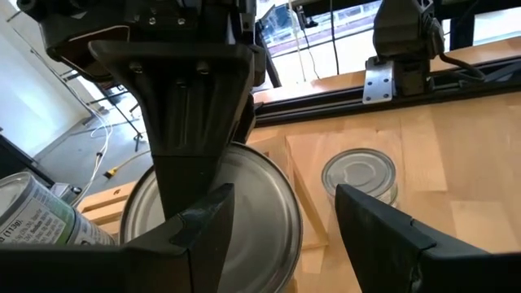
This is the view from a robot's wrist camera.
1. Check whether the end effector's approach axis comes within 5 centimetres of the tin @ (41, 220). Reply YES or NO.
NO
2. Along the direction of approach, how far does the tin @ (41, 220) lie ahead of the tips? Tell me briefly.
0.7 centimetres along the approach axis.
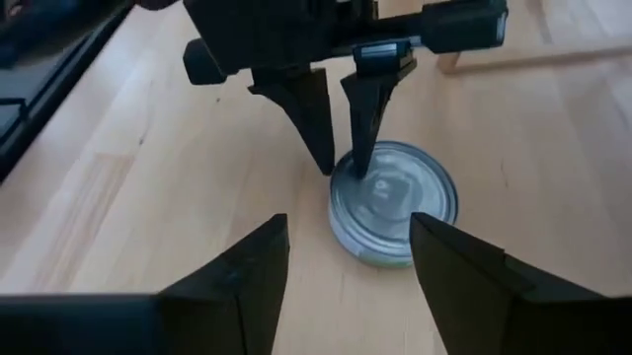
3. Check whether the end effector's approach axis comes within 3 centimetres of the silver-topped tin @ (407, 185). Reply YES or NO.
NO
4. Along the direction of approach, how far does the silver-topped tin @ (407, 185) lie ahead of the tips? Tell me briefly.
10.3 centimetres along the approach axis.
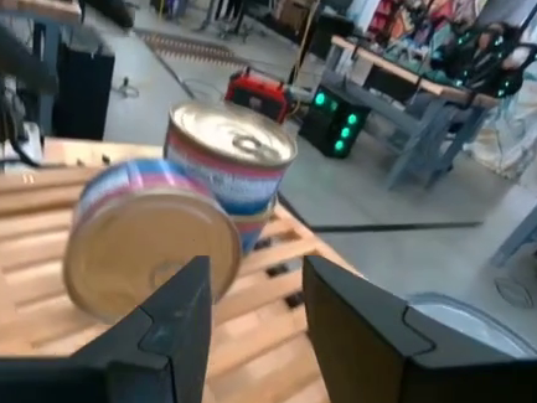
5. Check whether the end effector's approach axis comes within 2.5 centimetres of the silver lid @ (230, 129). Reply YES or NO.
YES
6. Along the direction of approach, how far does the silver lid @ (230, 129) lie ahead of the tips? Tell me briefly.
17.3 centimetres along the approach axis.
